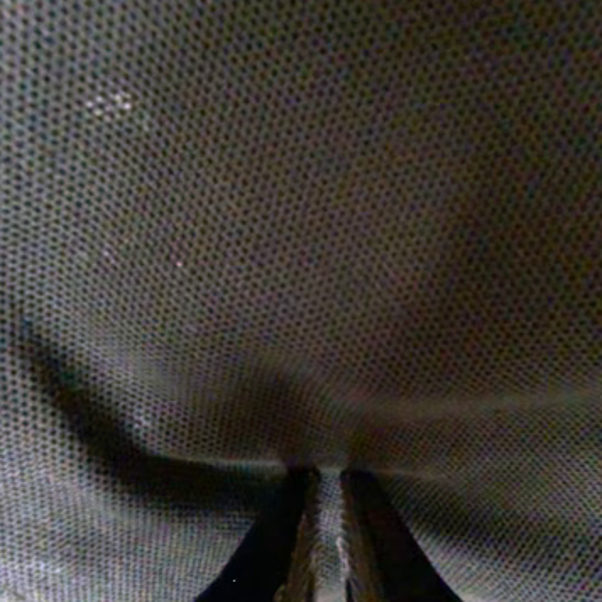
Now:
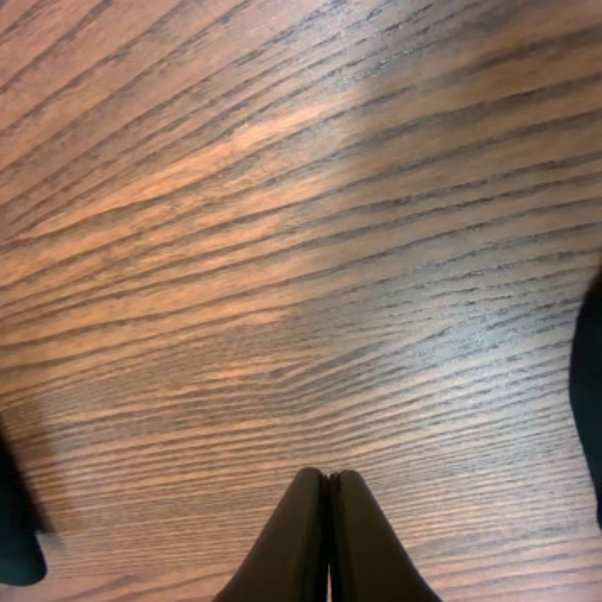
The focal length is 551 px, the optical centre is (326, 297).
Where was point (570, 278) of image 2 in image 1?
out of view
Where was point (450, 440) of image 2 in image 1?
out of view
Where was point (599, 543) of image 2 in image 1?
out of view
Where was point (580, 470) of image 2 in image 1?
out of view
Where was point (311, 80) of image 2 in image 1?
out of view
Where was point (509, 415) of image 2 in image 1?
out of view
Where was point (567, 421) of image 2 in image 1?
out of view
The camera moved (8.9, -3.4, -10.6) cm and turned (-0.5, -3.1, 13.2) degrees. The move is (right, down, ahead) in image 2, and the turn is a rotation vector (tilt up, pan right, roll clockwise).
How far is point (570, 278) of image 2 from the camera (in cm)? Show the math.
Match in image 1: out of view, so can't triangulate
Estimated depth ≈ 14.5 cm
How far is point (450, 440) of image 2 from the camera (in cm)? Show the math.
Match in image 1: out of view, so can't triangulate
Estimated depth ≈ 18.2 cm
